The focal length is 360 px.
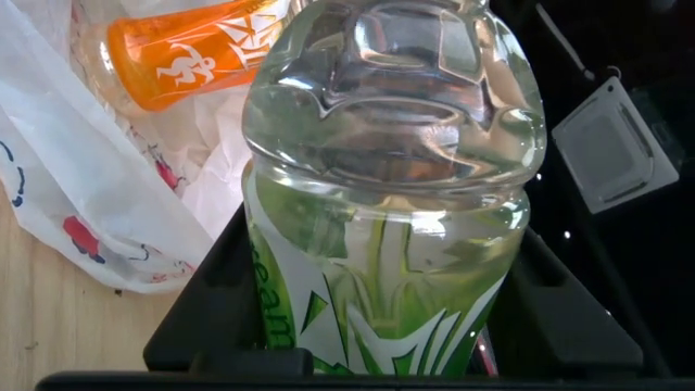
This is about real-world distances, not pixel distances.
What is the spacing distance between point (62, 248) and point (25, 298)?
0.080 feet

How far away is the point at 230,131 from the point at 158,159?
0.09m

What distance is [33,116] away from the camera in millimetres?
145

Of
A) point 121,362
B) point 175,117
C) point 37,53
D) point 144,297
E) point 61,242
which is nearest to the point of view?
point 37,53

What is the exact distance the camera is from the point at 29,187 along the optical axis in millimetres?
151

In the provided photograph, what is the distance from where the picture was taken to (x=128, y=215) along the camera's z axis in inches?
7.38

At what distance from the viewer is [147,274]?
20.7 centimetres

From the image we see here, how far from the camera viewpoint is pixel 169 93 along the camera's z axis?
11.02 inches

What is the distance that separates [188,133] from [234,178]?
6.7 centimetres

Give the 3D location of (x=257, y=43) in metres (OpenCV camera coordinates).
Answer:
(-0.068, -0.116, 0.271)

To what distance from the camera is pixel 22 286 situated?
150 millimetres

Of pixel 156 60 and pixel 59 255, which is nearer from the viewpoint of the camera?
pixel 59 255

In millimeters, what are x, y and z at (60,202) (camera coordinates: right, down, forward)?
(-130, 3, 160)

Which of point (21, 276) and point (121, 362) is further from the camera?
point (121, 362)

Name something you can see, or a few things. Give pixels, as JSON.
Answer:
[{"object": "clear bottle", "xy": [392, 129]}]

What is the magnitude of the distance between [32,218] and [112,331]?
0.08m

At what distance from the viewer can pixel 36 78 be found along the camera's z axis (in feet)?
0.47

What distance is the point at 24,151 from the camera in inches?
5.74
